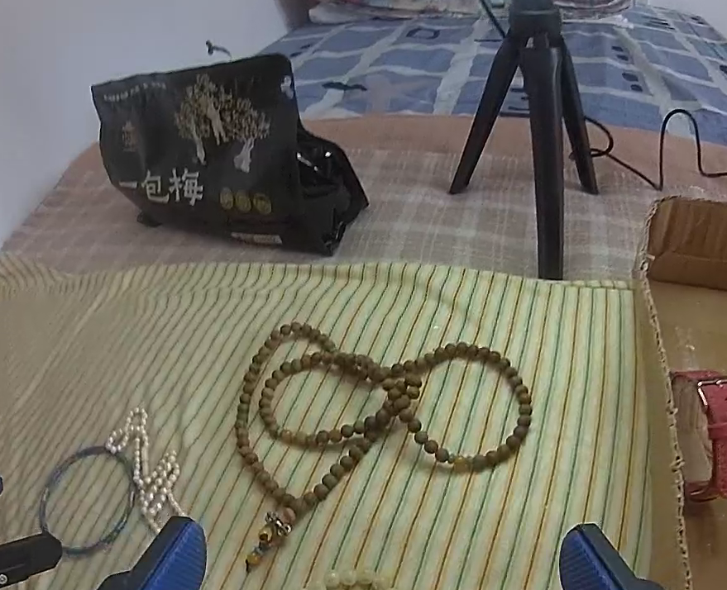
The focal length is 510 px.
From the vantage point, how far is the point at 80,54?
586mm

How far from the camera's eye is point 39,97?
1.761 ft

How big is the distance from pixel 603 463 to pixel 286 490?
0.15m

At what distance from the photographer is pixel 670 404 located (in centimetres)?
16.1

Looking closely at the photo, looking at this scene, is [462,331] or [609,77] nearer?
[462,331]

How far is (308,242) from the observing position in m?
0.37

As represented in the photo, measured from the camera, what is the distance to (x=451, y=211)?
0.38m

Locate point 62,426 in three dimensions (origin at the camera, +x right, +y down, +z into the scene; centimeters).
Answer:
(-20.1, 7.9, 28.7)

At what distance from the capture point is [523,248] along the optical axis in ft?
1.13

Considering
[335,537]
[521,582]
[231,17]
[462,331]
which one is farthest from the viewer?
[231,17]

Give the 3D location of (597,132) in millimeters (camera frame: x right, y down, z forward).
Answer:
(230, -172, 457)

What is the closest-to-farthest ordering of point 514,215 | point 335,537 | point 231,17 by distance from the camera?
point 335,537 < point 514,215 < point 231,17

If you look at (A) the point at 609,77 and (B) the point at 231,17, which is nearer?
(A) the point at 609,77

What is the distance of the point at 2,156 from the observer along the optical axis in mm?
502

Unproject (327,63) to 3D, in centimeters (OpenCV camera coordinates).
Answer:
(-6.2, -39.3, 79.2)

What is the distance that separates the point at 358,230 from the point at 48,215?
1.349ft

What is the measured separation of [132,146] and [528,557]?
42.3cm

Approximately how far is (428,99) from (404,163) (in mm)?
199

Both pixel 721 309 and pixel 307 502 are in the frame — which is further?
pixel 721 309

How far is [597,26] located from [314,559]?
106.4 cm

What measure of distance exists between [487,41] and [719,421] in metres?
0.80

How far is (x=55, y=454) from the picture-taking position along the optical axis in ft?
0.89

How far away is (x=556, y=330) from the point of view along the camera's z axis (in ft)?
0.91
